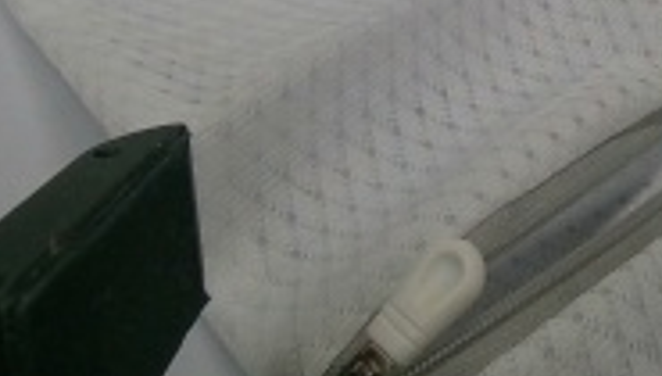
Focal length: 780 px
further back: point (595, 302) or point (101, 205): point (595, 302)
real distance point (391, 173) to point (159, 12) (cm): 7.1
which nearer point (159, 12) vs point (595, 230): point (595, 230)
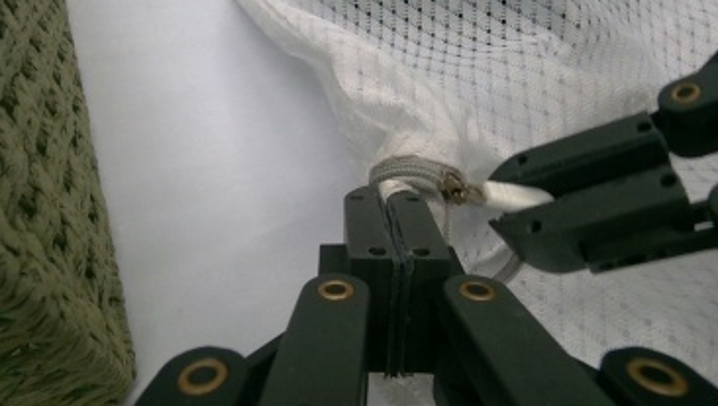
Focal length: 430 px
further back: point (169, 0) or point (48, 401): point (169, 0)
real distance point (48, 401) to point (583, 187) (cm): 13.1
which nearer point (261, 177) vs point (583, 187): point (583, 187)
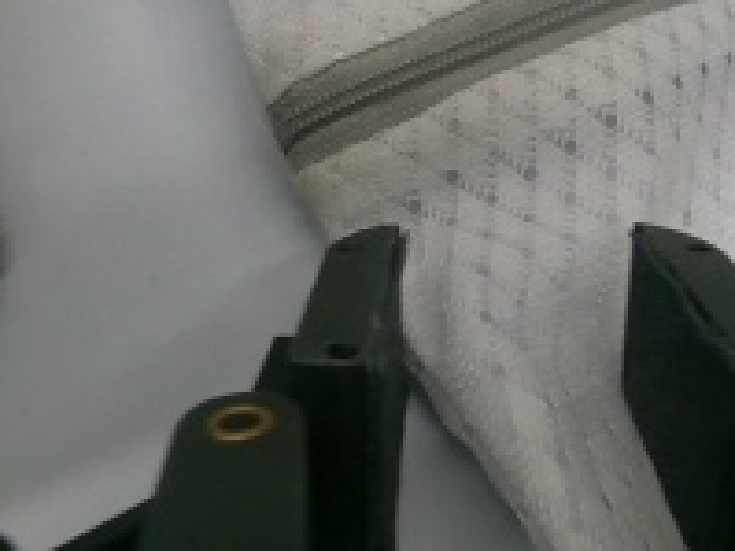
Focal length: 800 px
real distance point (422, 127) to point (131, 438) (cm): 5.7
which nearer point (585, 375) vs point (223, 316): point (585, 375)
